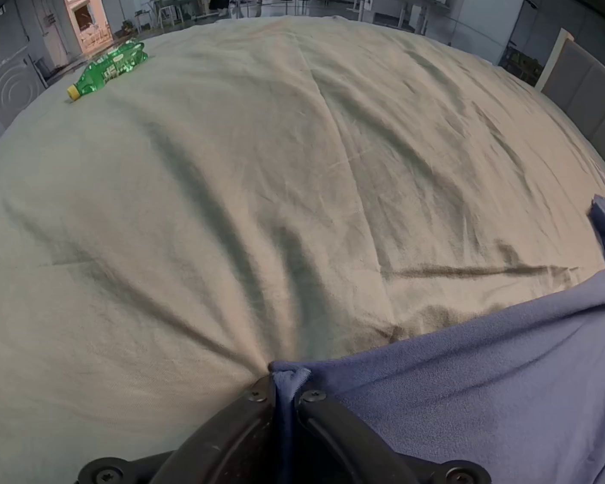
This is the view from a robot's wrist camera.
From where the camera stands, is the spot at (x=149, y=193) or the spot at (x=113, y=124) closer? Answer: the spot at (x=149, y=193)
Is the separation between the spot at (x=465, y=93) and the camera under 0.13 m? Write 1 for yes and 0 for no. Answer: 0
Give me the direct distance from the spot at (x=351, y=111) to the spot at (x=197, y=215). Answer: 0.14 m
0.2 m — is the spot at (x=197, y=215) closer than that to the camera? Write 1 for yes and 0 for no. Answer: 1
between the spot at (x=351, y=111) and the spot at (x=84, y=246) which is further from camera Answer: the spot at (x=351, y=111)
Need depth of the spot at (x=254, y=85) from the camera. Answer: 0.20 m
